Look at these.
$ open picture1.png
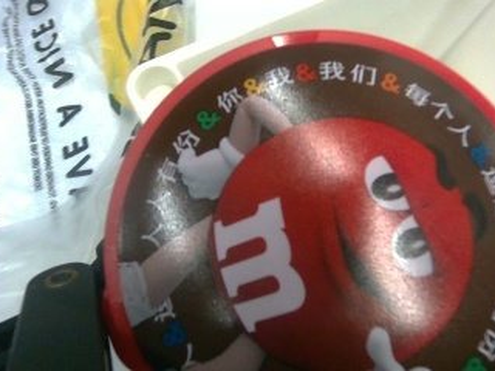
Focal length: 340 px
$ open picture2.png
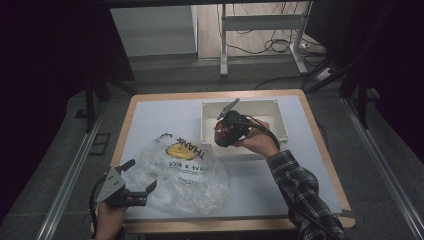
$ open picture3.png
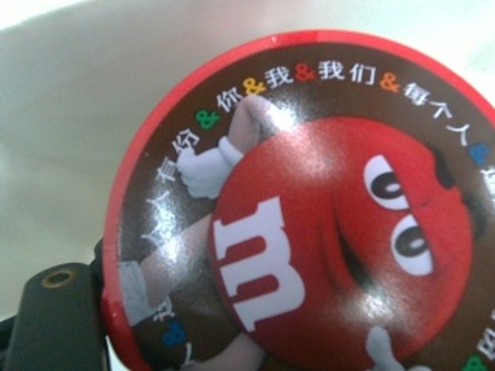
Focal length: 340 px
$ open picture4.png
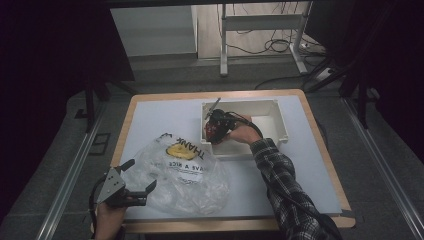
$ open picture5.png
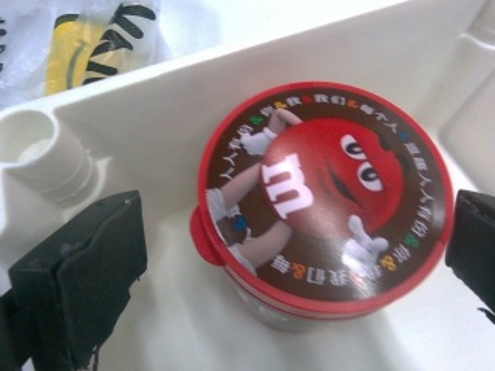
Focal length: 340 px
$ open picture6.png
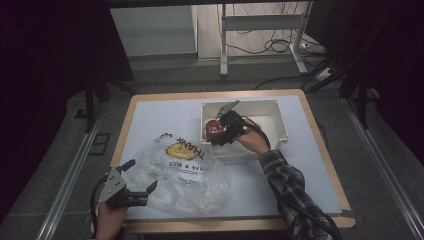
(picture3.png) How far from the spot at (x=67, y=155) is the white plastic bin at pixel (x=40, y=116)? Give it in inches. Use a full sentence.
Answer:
The real-world distance between the white plastic bin at pixel (x=40, y=116) and the spot at (x=67, y=155) is approximately 0.7 inches.
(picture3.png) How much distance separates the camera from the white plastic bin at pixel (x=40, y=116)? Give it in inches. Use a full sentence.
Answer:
The white plastic bin at pixel (x=40, y=116) has a depth from the camera of 2.6 inches.
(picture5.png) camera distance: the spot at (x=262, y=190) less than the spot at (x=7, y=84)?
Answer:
yes
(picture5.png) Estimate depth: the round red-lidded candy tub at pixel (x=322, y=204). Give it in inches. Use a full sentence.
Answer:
The round red-lidded candy tub at pixel (x=322, y=204) has a depth from the camera of 3.1 inches.
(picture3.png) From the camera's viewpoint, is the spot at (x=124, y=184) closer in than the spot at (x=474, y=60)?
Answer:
yes
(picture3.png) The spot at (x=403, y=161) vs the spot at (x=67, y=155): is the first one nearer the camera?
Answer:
yes
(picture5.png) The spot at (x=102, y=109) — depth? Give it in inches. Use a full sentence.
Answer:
From the look of it, the spot at (x=102, y=109) is 3.7 inches from the camera.
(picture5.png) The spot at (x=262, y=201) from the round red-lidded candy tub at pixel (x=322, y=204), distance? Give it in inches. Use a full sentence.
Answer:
Taking depth into account, the spot at (x=262, y=201) and the round red-lidded candy tub at pixel (x=322, y=204) are 0.6 inches apart.
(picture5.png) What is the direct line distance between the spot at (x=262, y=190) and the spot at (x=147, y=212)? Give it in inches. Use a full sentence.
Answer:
Between the spot at (x=262, y=190) and the spot at (x=147, y=212), the distance is 3.1 inches.
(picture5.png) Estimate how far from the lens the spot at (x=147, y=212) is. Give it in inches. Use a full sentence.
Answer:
The estimated depth of the spot at (x=147, y=212) from the camera is 5.7 inches.
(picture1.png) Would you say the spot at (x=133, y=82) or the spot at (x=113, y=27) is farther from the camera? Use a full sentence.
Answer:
Comparing the spot at (x=113, y=27) and the spot at (x=133, y=82), the more distant object is the spot at (x=113, y=27).
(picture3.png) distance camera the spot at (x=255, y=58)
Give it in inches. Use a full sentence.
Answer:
The distance between the camera and the spot at (x=255, y=58) comes out to 1.9 inches.
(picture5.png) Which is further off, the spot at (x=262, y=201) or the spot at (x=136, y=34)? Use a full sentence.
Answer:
Comparing the spot at (x=136, y=34) and the spot at (x=262, y=201), the more distant object is the spot at (x=136, y=34).
